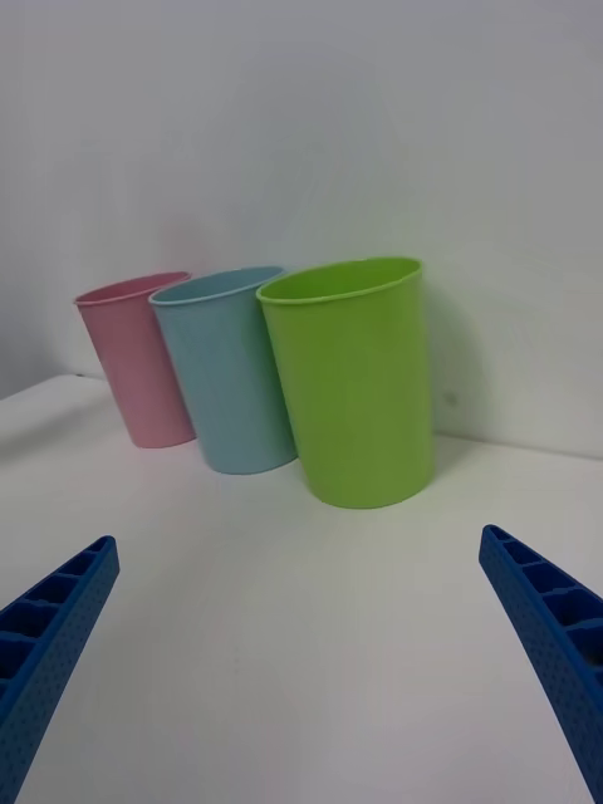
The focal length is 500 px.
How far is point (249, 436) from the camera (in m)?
0.591
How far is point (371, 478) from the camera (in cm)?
49.3
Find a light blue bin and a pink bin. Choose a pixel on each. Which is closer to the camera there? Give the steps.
Light blue bin: at (228, 372), depth ≈ 54.6 cm
Pink bin: at (137, 361), depth ≈ 65.4 cm
Compare the depths: 54.6 < 65.4
Answer: light blue bin
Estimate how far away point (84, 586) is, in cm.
12.7
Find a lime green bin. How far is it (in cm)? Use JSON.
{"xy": [358, 385], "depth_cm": 44.6}
